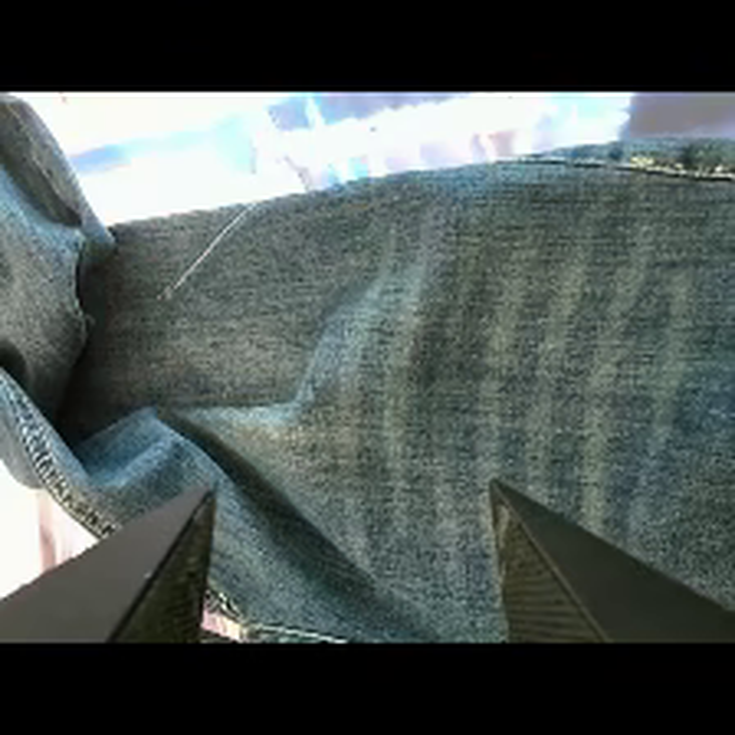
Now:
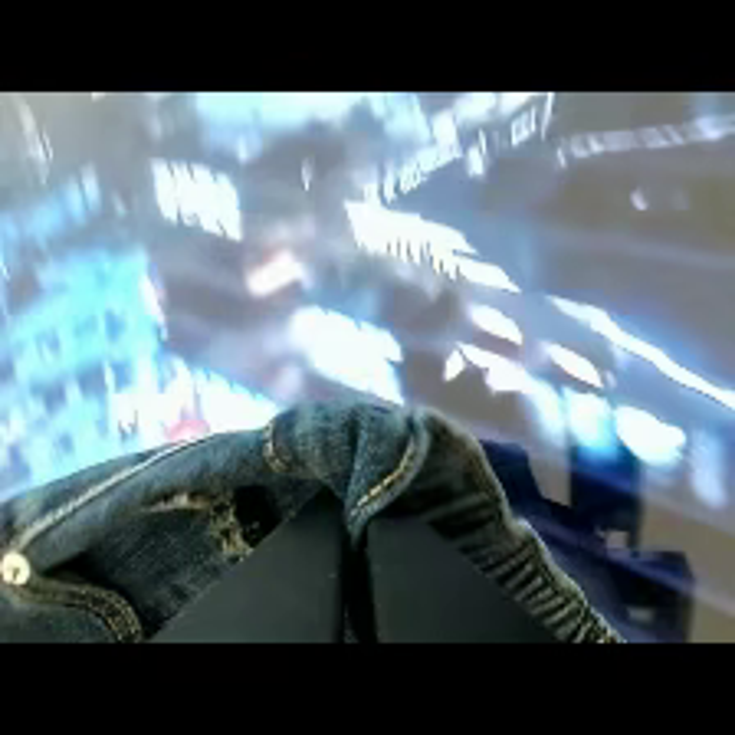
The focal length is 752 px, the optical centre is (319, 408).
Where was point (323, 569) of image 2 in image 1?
on the gripper
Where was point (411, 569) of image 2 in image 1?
on the gripper
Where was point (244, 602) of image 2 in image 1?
on the gripper
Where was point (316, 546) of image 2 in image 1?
on the gripper
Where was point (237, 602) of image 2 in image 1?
on the gripper
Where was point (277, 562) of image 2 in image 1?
on the gripper
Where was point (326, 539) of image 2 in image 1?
on the gripper
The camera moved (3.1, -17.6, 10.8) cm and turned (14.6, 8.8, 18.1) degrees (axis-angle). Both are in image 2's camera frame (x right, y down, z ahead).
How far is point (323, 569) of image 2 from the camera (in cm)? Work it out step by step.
Same point in image 1: it moves with the camera, so can't triangulate
Depth by eye ≈ 12.1 cm
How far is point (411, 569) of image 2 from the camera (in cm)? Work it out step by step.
Same point in image 1: it moves with the camera, so can't triangulate
Depth by eye ≈ 12.0 cm
